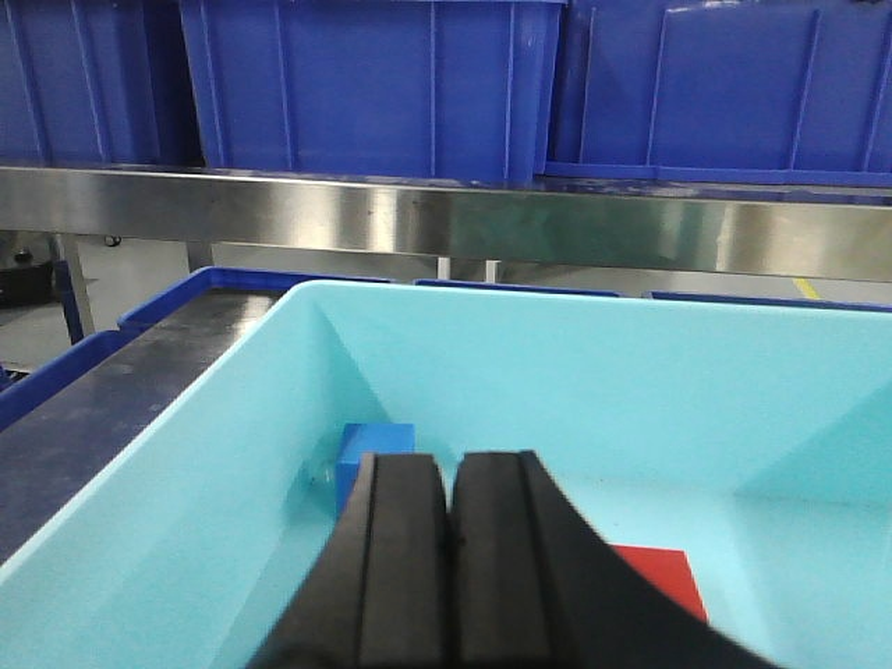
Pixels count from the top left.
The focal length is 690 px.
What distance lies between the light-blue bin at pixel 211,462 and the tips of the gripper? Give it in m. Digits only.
0.165
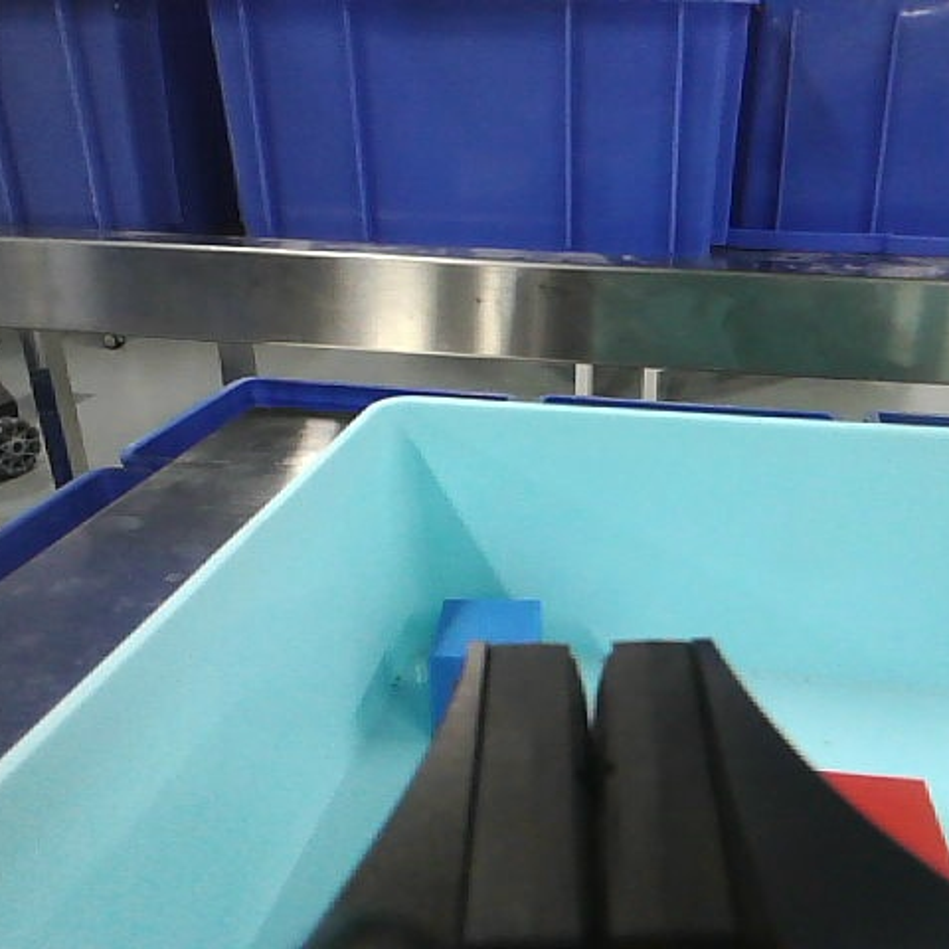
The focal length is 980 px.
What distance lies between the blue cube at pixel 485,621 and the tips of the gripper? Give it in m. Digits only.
0.214
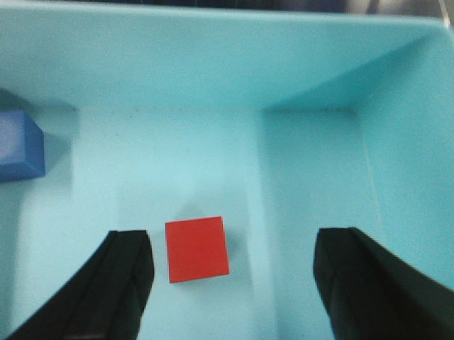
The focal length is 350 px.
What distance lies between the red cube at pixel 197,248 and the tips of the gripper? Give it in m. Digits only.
0.092
